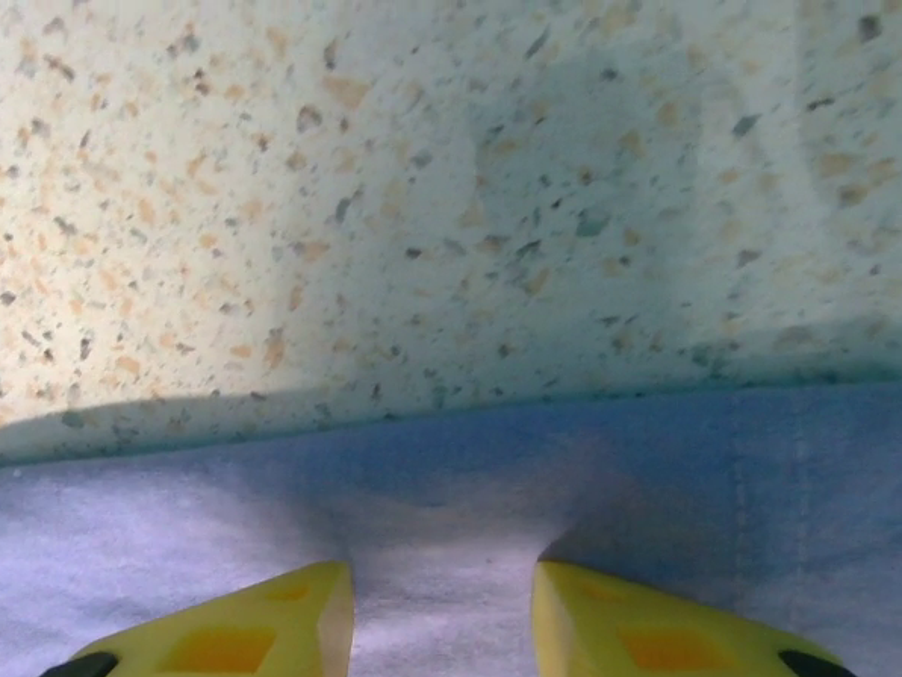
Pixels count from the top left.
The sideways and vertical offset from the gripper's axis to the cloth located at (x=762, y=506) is 4.2 cm right and 2.1 cm up.
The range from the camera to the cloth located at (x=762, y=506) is 7.8 cm.
